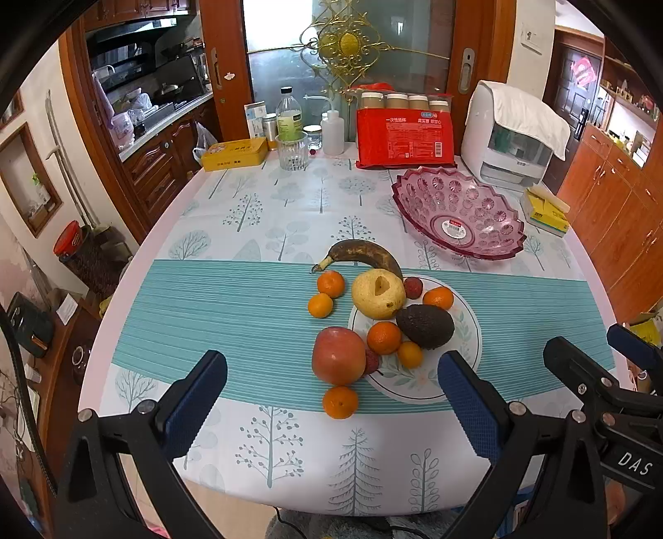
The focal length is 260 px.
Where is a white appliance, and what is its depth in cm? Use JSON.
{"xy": [505, 158], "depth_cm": 49.6}
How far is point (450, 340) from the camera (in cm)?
33.4
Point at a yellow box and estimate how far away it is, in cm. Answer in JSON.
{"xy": [247, 152], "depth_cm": 61.1}
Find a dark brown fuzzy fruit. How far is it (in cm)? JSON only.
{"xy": [413, 285], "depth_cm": 36.1}
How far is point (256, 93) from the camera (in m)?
0.623
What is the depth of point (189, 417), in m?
0.071
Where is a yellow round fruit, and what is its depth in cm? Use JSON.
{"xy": [378, 292], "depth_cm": 32.7}
